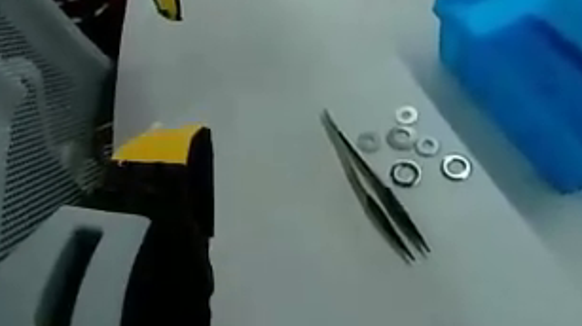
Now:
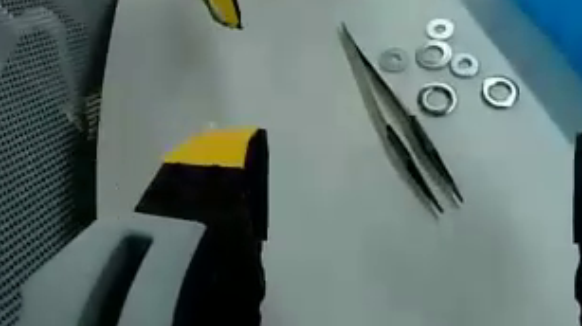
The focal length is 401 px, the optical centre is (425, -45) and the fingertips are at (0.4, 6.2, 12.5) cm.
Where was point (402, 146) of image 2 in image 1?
[380, 211]
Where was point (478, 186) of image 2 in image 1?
[441, 243]
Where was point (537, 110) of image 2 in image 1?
[487, 182]
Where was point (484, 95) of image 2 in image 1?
[444, 170]
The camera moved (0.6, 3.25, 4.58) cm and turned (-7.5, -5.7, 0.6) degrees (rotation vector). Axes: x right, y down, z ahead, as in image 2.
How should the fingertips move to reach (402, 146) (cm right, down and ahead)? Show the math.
Match in image 1: (380, 211)
Lens distortion: too large to triangulate
Depth ≈ 16.7 cm
Right of the camera ≈ -1.0 cm
Down from the camera ≈ 8.7 cm
From the fingertips = (right, down, depth) - fingertips = (-1.0, 8.7, 16.7) - (0.4, 6.2, 12.5) = (-1.4, 2.5, 4.2) cm
If I closed now, would that point be between the fingertips? no
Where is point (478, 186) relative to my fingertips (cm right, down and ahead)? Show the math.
Match in image 1: (441, 243)
Lens distortion: too large to triangulate
Depth ≈ 15.0 cm
Right of the camera ≈ 2.3 cm
Down from the camera ≈ 9.9 cm
From the fingertips = (right, down, depth) - fingertips = (2.3, 9.9, 15.0) - (0.4, 6.2, 12.5) = (1.9, 3.7, 2.5) cm
If I closed now, would that point be between the fingertips? no
